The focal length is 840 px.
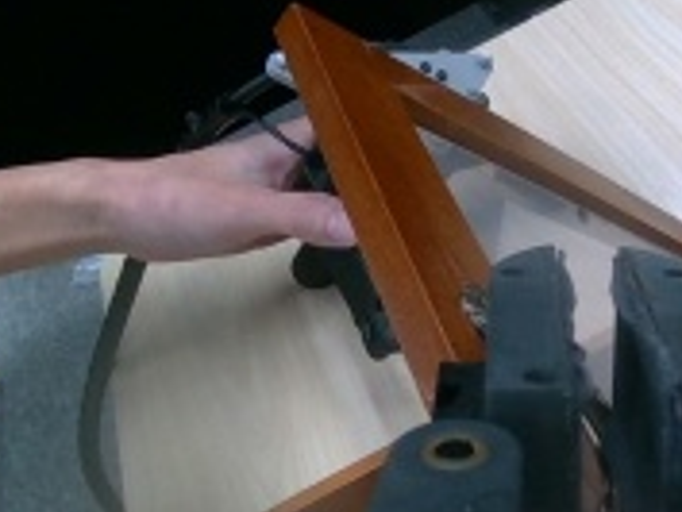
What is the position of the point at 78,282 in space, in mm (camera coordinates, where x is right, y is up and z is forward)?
(-500, -54, 1789)

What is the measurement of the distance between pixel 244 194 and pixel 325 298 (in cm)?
10.9

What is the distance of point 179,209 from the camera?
381 mm

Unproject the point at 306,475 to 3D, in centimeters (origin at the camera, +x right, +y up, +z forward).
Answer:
(-1.4, -10.0, 39.3)

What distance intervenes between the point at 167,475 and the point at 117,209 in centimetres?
13.2

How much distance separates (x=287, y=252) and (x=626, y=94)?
0.21 meters

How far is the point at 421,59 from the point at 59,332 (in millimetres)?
1488

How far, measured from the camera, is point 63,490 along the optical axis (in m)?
1.43

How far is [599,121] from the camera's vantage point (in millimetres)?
457

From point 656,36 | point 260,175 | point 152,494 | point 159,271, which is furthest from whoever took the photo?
point 159,271

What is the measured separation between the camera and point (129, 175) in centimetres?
39.8

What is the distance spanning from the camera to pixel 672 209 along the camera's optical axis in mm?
394

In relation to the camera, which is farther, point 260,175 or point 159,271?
point 159,271

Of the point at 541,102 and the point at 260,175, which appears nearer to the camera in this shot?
the point at 260,175

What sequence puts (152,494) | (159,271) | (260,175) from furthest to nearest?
(159,271) → (152,494) → (260,175)

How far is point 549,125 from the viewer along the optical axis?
0.47m

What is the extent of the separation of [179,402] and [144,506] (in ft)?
0.19

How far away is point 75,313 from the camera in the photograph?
172.5 centimetres

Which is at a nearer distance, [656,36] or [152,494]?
[152,494]

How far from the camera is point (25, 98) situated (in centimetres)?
83.3

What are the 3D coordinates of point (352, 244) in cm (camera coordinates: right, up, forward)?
(0.6, 0.5, 35.2)

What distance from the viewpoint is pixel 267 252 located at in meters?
0.51
